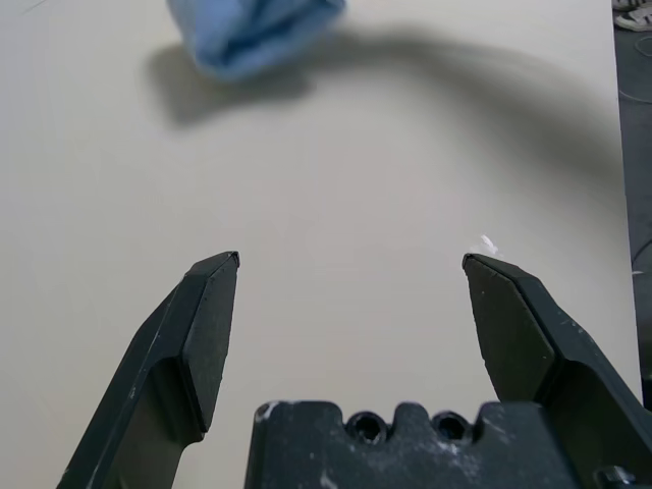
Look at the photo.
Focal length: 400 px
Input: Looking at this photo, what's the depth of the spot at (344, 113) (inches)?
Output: roughly 12.1 in
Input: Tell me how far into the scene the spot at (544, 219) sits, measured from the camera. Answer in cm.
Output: roughly 24.3 cm
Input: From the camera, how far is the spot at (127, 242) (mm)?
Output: roughly 238 mm
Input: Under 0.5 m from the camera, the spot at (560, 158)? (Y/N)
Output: Y
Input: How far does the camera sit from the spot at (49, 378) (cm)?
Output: roughly 18.9 cm
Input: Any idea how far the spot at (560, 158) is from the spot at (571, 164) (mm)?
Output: roughly 8 mm
